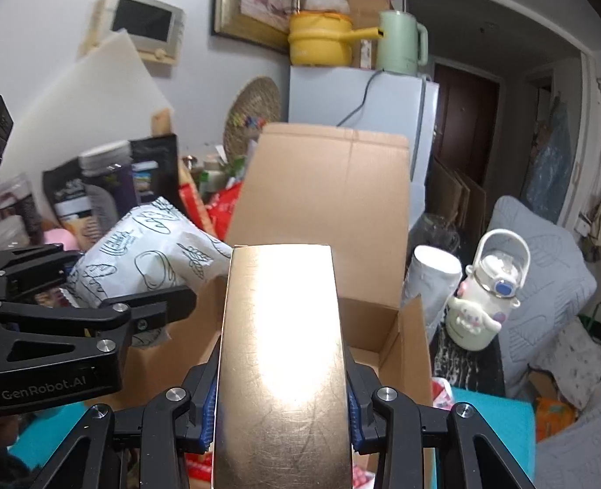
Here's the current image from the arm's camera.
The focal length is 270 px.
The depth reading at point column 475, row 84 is 249.9 centimetres.
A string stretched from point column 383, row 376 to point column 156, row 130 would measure 42.5 centimetres.
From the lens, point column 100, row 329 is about 8.0 centimetres away.
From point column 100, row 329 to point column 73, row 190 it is 33.8 centimetres.
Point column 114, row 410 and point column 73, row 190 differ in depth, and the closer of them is point column 114, row 410.
